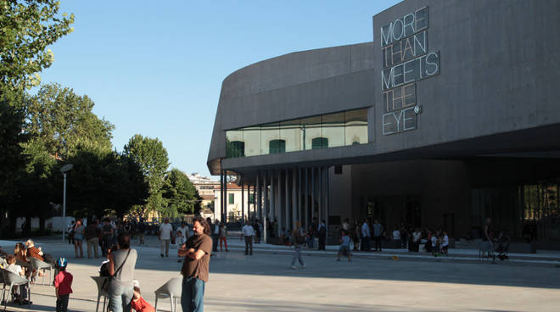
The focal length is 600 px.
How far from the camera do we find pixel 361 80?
34.3m

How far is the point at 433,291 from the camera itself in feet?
44.0

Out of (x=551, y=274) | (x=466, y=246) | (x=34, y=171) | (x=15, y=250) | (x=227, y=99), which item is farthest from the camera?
(x=34, y=171)

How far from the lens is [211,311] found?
10.6 metres

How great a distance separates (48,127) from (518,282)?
2577 inches

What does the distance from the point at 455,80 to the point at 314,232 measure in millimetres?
11815

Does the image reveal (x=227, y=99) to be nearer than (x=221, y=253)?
No

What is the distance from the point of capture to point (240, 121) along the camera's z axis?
138 ft

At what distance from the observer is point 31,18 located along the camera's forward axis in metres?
16.1

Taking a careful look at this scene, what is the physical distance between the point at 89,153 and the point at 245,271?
4058 cm

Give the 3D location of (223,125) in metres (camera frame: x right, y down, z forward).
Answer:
(-4.07, -2.24, 43.62)

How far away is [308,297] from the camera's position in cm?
1252

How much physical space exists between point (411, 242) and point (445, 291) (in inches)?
635

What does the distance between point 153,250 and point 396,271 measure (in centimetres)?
1687

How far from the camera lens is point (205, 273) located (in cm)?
797

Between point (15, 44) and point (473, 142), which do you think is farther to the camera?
point (473, 142)

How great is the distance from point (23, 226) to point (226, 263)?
41540 millimetres

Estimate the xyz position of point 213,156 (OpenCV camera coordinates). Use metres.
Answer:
(-5.09, 0.03, 46.22)

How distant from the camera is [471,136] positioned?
24766 mm

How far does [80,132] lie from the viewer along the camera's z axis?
73000mm

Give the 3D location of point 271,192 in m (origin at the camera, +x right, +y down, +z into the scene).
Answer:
(-0.64, 2.64, 43.31)

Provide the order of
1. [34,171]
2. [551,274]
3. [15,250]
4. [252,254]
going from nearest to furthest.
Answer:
1. [15,250]
2. [551,274]
3. [252,254]
4. [34,171]

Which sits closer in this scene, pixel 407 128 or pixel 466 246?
pixel 407 128
